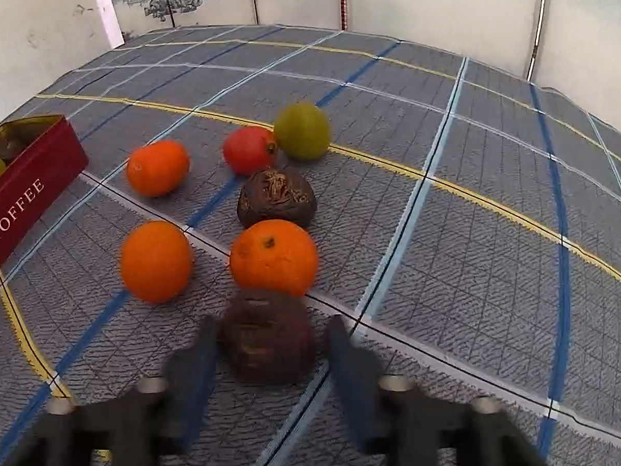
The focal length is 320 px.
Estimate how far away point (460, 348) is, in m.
0.11
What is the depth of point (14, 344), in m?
0.13
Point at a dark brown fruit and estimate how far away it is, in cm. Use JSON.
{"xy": [272, 193], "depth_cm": 15.0}
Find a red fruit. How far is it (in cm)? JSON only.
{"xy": [249, 149], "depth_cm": 18.1}
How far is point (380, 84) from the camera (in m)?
0.28
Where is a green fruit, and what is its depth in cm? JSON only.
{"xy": [300, 126], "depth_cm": 18.3}
